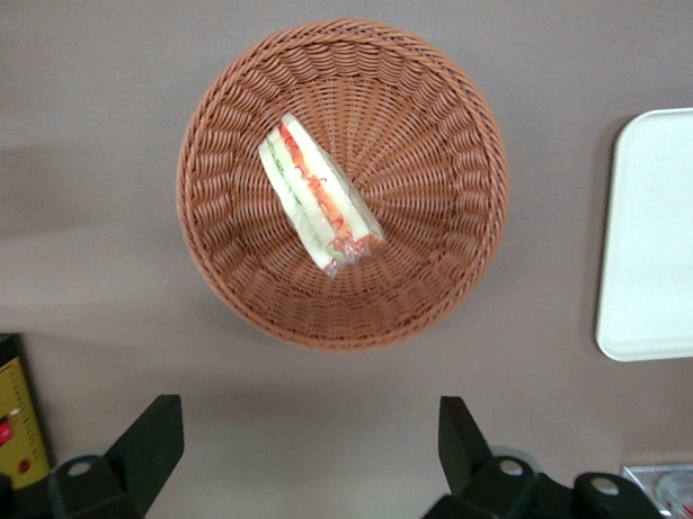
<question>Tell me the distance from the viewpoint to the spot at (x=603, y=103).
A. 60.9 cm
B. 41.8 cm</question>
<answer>B</answer>
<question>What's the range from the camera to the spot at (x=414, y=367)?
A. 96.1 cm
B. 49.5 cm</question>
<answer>B</answer>
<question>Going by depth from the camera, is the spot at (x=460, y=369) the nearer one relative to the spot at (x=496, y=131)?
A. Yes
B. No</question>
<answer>B</answer>
